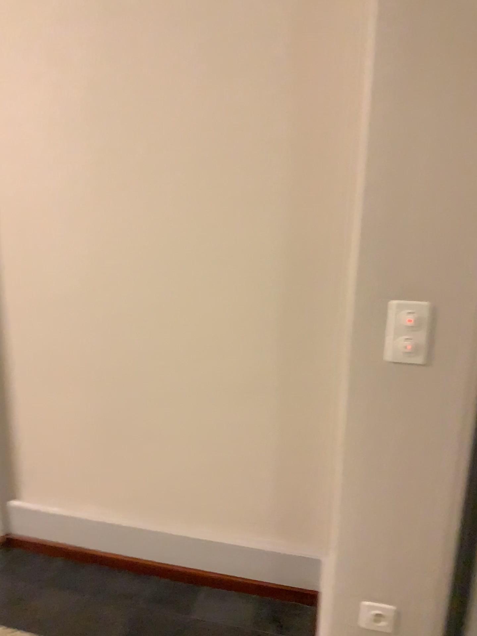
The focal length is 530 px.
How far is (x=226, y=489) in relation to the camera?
1.92 metres

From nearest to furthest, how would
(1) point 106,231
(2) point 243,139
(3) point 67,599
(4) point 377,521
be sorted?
(4) point 377,521
(2) point 243,139
(1) point 106,231
(3) point 67,599

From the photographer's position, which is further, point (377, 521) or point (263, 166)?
point (263, 166)

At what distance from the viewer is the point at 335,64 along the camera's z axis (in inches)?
59.8

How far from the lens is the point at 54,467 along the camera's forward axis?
2.07m

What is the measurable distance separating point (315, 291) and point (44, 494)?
1362 mm

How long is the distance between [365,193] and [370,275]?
7.7 inches

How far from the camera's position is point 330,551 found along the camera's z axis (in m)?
1.33

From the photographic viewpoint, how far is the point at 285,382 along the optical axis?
5.87ft

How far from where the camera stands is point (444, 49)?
1032mm

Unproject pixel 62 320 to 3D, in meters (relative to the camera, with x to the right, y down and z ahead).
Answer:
(-0.63, 0.03, 1.89)

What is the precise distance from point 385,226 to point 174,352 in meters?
0.95

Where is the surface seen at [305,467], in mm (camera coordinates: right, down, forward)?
(229, 526, 1780)

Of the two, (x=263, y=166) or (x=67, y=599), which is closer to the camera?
(x=263, y=166)

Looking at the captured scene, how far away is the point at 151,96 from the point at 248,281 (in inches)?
25.5

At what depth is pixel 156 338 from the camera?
1835 millimetres

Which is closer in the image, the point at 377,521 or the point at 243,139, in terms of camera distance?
the point at 377,521

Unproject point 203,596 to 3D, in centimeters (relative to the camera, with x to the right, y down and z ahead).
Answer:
(-12, 104, 193)

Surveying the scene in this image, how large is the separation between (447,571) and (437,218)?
0.86 m

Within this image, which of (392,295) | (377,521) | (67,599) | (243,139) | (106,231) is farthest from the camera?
(67,599)

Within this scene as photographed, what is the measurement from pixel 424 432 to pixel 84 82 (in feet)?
4.71

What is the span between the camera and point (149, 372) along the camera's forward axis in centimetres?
188

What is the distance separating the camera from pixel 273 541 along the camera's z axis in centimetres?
191
